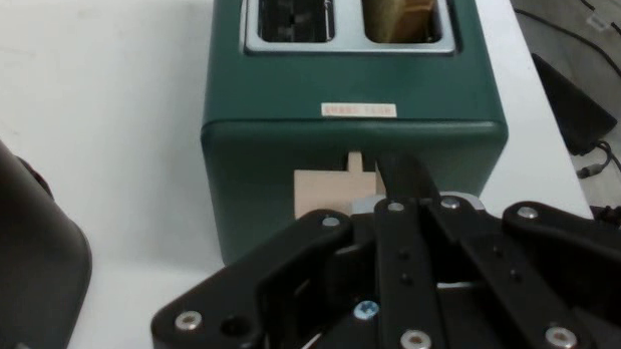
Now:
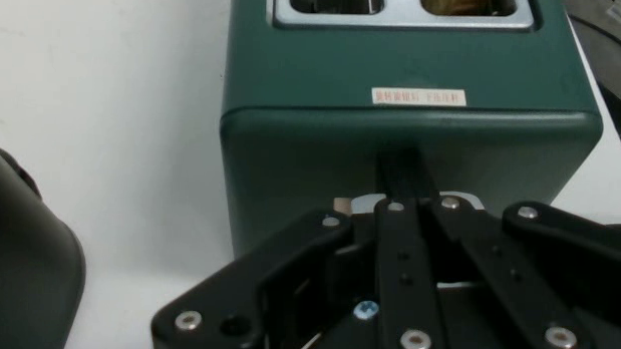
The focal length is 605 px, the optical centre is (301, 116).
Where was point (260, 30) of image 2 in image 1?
[234, 56]
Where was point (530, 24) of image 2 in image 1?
[452, 49]
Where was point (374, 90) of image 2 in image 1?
[323, 105]
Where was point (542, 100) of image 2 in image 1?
[458, 111]
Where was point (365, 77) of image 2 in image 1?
[317, 94]
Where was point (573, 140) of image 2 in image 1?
[484, 144]
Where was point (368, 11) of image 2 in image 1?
[325, 38]
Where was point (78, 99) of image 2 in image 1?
[83, 112]
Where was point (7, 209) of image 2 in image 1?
[26, 206]
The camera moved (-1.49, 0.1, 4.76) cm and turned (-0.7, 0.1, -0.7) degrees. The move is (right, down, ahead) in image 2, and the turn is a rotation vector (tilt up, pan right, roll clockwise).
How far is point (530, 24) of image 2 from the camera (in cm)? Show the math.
In image 1: (452, 49)
Lens distortion: small
With the camera's turn undone = (452, 49) rotated by (0.7, -0.1, 0.7) degrees = (452, 43)
Disparity in x = 452 - 530 = -78 px
Pixels from centre = 452 - 301 = 151 px
Depth = (focal length * move right - pixels from centre * move ahead) / disparity = (605 * (-1.49) - 151 * 4.76) / (-78) = (-901.45 - 718.76) / (-78) = -1620.21 / (-78) = 20.8 cm
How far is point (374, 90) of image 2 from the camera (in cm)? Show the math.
In image 1: (323, 105)
Lens distortion: small
With the camera's turn undone = (323, 105) rotated by (0.7, -0.1, 0.7) degrees = (322, 98)
Disparity in x = 322 - 374 = -52 px
Pixels from centre = 322 - 301 = 21 px
Depth = (focal length * move right - pixels from centre * move ahead) / disparity = (605 * (-1.49) - 21 * 4.76) / (-52) = (-901.45 - 99.96) / (-52) = -1001.41 / (-52) = 19.3 cm
